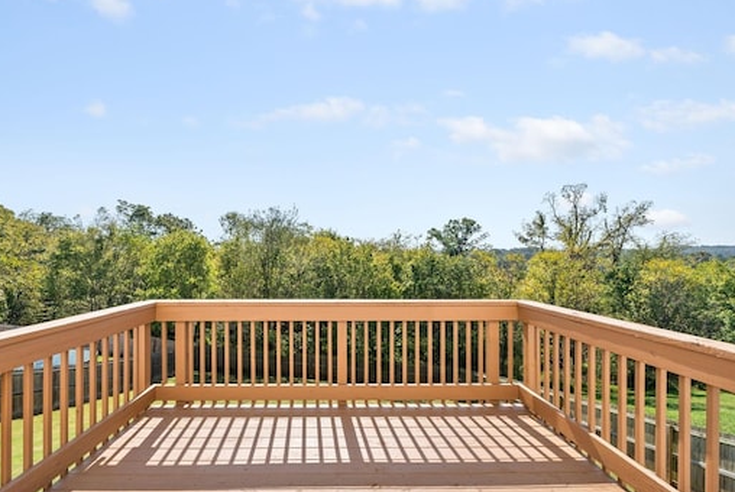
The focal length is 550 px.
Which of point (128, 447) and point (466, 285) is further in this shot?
point (466, 285)

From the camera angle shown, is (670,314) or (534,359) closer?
(534,359)

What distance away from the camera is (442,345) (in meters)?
4.55

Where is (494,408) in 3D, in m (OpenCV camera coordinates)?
(1.00, 1.30, 4.39)

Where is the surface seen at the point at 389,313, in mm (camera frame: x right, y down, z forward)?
(178, 544, 4410)

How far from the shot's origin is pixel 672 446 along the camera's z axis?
7.64 meters

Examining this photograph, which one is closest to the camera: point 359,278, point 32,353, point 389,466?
point 32,353

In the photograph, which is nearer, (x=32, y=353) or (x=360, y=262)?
(x=32, y=353)

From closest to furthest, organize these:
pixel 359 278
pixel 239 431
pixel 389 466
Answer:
pixel 389 466, pixel 239 431, pixel 359 278

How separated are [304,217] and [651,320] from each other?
13.7 meters

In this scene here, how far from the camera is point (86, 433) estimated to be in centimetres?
307

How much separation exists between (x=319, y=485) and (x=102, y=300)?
21.0m

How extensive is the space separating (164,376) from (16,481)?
1895 millimetres

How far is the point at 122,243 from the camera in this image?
22193 mm

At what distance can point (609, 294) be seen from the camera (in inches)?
840

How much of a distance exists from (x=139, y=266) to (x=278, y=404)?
19728 millimetres

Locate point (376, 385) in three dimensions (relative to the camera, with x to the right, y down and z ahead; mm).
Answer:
(74, 1134, 4433)

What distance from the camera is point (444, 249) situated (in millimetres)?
25647

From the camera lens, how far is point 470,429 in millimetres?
3839

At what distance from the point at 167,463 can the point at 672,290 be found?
21.6 m

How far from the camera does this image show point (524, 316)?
14.2ft

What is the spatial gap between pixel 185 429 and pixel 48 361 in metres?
1.34

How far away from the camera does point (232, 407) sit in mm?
4351
